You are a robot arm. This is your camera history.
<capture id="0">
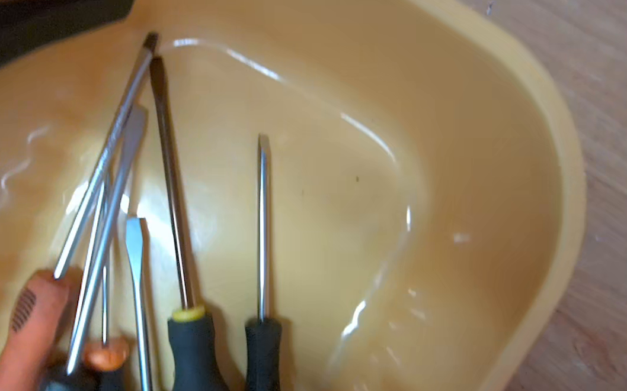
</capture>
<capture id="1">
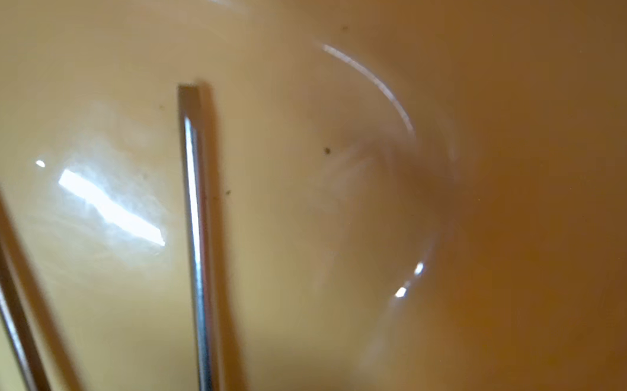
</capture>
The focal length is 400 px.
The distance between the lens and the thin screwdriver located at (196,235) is 7.3 cm.
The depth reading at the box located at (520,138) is 8.2 cm.
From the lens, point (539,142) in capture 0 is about 11.9 cm away.
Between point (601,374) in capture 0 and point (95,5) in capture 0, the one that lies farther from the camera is point (601,374) in capture 0.
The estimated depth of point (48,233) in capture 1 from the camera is 7.5 cm.
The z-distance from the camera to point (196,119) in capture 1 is 7.3 cm.
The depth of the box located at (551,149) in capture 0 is 11.7 cm.
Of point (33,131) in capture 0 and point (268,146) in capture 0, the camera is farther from point (268,146) in capture 0.
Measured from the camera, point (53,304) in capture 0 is 13.5 cm away.
